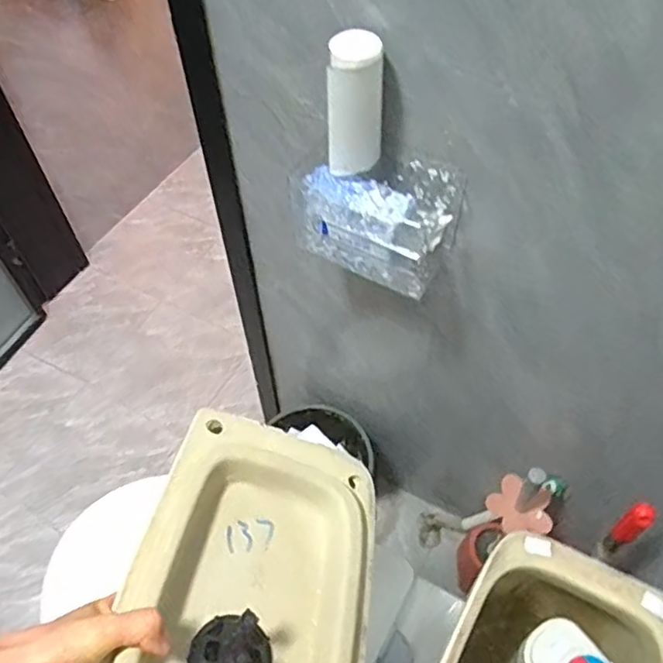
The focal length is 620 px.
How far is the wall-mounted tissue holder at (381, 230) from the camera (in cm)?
70.1
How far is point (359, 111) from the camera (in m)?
0.594
